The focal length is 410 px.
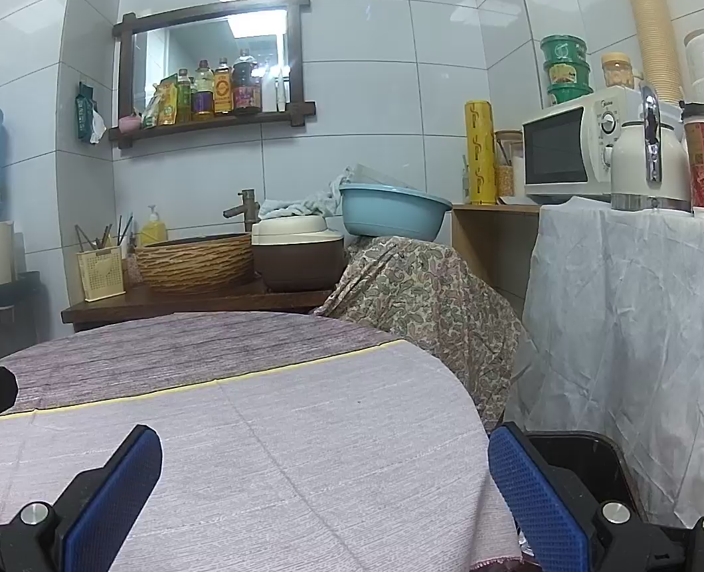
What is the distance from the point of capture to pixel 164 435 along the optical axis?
1.167 ft

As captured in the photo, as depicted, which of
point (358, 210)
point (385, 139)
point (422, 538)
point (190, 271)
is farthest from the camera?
point (385, 139)

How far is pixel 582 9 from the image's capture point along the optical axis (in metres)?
0.99

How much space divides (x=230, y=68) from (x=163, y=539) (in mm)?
1427

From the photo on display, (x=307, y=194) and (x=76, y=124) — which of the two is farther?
(x=307, y=194)

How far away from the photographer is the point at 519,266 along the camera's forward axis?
4.350 ft

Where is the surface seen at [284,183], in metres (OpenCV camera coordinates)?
(-0.237, -0.369, 1.418)

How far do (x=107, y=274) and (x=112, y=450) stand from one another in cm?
96.6

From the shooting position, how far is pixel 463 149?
1.46 m

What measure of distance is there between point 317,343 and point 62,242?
91.2 cm

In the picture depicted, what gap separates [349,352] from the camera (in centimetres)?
58.0

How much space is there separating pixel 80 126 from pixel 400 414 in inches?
50.27

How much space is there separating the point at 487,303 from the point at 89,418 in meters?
1.00

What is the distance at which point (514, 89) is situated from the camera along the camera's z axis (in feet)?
4.05

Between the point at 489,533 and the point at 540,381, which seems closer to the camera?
the point at 489,533

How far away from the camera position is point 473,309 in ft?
3.55

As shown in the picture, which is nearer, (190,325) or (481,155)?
(190,325)

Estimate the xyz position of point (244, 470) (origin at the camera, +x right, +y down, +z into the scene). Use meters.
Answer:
(-0.089, 0.153, 0.308)

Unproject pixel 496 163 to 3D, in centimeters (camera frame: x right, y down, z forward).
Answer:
(48.6, -41.4, 127.3)

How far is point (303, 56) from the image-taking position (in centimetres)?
134.0

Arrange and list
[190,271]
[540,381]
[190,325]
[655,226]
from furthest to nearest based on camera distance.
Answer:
[190,271] → [540,381] → [190,325] → [655,226]

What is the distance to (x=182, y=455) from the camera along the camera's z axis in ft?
1.06

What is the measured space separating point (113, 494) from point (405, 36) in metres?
1.66
